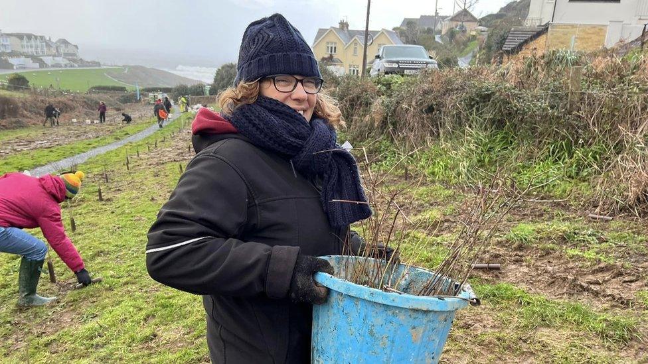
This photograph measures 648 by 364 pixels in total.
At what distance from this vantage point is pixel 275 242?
139 cm

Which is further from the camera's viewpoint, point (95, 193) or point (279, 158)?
point (95, 193)

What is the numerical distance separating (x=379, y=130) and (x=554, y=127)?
159 inches

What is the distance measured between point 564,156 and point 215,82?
53984 millimetres

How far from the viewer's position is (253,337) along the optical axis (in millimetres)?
1410

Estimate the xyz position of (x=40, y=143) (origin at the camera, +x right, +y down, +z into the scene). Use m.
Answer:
(-13.86, -1.88, 19.58)

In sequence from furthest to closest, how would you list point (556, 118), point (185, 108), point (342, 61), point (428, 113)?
point (342, 61) > point (185, 108) > point (428, 113) > point (556, 118)

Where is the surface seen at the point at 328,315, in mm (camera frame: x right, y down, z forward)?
(14, 435, 1307)

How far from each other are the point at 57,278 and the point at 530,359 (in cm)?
534

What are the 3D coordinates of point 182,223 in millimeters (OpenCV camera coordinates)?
(-430, 125, 1217)

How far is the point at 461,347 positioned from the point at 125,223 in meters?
5.98

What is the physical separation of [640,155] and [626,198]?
716 millimetres

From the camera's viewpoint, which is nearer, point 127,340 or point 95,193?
point 127,340

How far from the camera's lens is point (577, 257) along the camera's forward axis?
4262mm

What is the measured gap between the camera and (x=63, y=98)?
3759cm

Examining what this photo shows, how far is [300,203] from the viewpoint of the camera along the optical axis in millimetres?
1451

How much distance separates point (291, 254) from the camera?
1245 millimetres

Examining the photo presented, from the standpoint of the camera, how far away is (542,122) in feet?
22.4

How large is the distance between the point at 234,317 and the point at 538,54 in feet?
29.2

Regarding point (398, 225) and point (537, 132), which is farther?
point (537, 132)

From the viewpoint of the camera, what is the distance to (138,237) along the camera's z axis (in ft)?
20.8

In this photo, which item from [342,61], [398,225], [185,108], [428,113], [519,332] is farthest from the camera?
[342,61]

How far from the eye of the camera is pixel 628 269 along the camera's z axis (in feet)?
12.9
